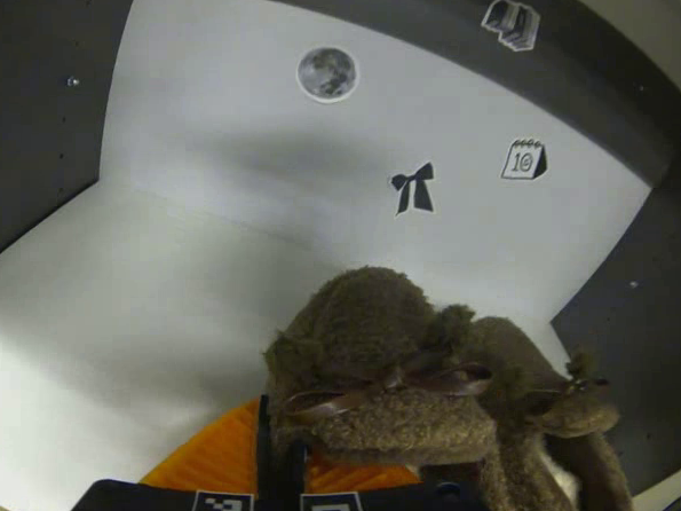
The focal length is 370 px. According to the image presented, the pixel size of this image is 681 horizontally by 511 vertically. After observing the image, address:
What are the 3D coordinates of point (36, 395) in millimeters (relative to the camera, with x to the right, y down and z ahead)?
(-141, 80, 117)

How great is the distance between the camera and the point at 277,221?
333mm

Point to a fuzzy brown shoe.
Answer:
[387,371]

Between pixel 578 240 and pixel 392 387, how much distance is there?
310mm

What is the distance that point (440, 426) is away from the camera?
103mm

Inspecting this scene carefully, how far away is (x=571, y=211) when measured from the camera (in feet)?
0.974

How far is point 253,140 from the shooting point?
0.284 metres

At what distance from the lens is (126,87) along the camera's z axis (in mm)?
250

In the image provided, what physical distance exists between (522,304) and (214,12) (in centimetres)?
43.6

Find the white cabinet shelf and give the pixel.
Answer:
(78, 337)

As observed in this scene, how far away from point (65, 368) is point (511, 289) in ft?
1.280

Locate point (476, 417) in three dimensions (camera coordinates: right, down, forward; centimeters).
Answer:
(4.8, 6.3, 10.8)

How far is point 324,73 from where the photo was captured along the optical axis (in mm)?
244

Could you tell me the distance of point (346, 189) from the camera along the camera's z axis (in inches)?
12.05

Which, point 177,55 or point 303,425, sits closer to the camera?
point 303,425

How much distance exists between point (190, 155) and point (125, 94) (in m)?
0.092

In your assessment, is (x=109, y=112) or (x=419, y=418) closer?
(x=419, y=418)

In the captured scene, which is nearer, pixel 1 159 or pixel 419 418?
pixel 419 418

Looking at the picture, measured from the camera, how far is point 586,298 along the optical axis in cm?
34.0
